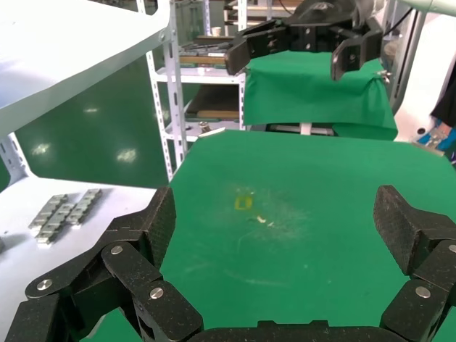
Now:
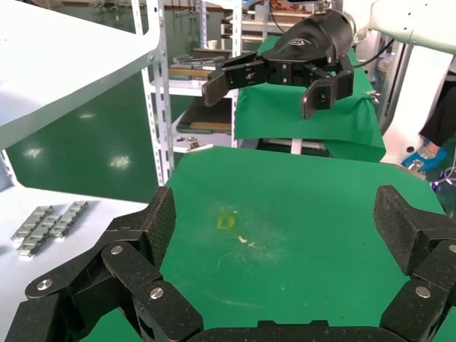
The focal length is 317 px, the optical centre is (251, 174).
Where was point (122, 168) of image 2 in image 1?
[131, 159]
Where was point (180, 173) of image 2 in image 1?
[193, 157]
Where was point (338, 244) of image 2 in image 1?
[359, 222]
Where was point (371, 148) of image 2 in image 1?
[383, 130]
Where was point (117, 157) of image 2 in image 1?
[125, 149]
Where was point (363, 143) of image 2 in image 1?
[374, 125]
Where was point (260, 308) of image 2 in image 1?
[283, 286]
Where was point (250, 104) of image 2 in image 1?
[258, 88]
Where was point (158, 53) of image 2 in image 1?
[169, 32]
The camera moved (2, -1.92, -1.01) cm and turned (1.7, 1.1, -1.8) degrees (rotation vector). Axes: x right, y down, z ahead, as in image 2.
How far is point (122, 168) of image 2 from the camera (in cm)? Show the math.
Same point in image 1: (131, 159)
Lens distortion: small
Without the rotation = (131, 159) rotated by (-1.7, -1.1, 1.8) degrees = (125, 164)
Disparity in y = 164 - 168 = -4 px, too small to triangulate
Depth ≈ 204.9 cm
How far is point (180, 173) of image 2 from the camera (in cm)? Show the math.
Same point in image 1: (193, 157)
Lens distortion: small
Without the rotation = (193, 157) rotated by (-1.7, -1.1, 1.8) degrees = (187, 164)
Disparity in y = 164 - 173 = -9 px, too small to triangulate
Depth ≈ 71.7 cm
